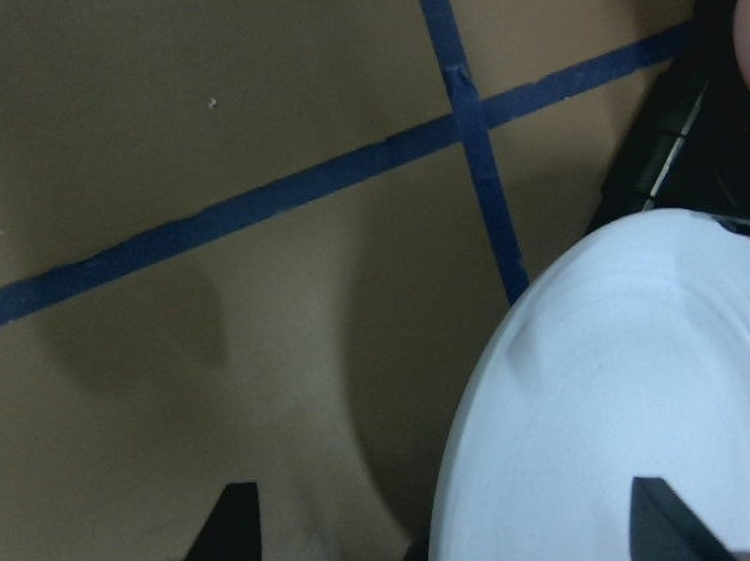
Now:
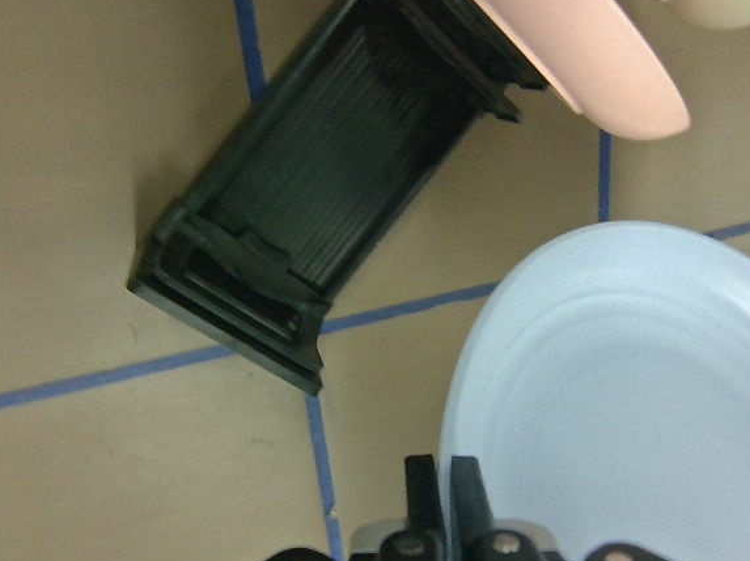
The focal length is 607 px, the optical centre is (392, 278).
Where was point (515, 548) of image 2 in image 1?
on the gripper
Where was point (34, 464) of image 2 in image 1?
out of view
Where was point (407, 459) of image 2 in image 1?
on the gripper
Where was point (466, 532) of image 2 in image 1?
on the gripper
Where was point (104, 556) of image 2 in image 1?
out of view
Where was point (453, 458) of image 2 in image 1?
on the gripper
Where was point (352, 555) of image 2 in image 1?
on the gripper
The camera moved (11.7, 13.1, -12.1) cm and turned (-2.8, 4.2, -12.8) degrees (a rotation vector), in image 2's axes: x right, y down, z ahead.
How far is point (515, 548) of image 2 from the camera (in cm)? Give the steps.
Same point in image 1: it moves with the camera, so can't triangulate
Depth ≈ 11.2 cm
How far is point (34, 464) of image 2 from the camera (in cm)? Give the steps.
Same point in image 1: out of view, so can't triangulate
Depth ≈ 37.7 cm
